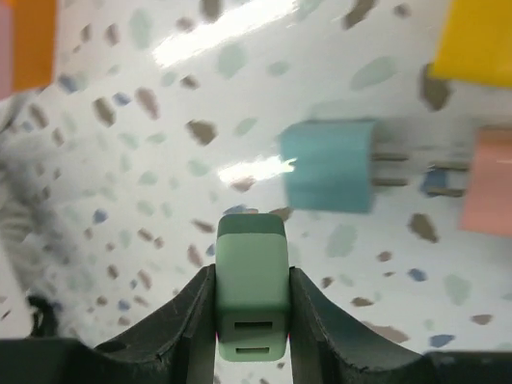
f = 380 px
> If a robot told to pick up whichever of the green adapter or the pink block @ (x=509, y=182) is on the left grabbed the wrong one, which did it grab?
The pink block.
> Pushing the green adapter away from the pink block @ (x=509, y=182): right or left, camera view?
Left.
